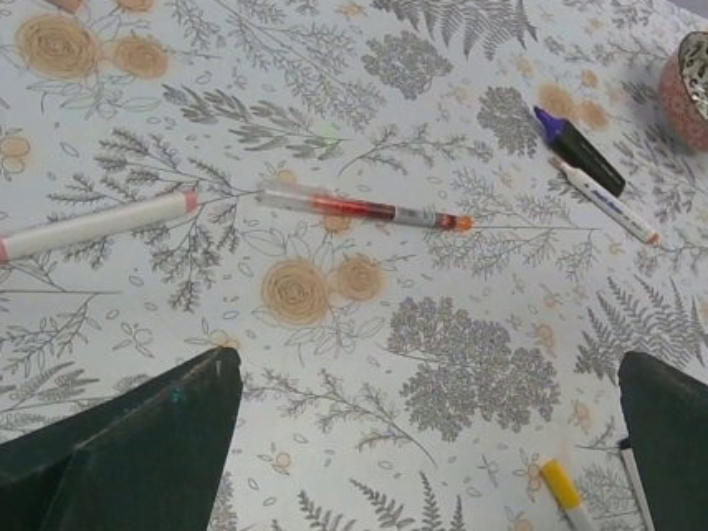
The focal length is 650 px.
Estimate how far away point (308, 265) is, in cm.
37.8
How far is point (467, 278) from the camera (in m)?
0.433
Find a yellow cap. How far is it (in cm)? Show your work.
Position in the image: (556, 478)
Endpoints: (546, 462), (574, 507)
Span in pixels = sqrt((574 - 546)^2 + (507 - 462)^2) = 53 px
Physical span ≈ 3.3 cm
Depth = focal length * physical span / span in pixels = 650 * 3.3 / 53 = 40.5 cm
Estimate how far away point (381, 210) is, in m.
0.405
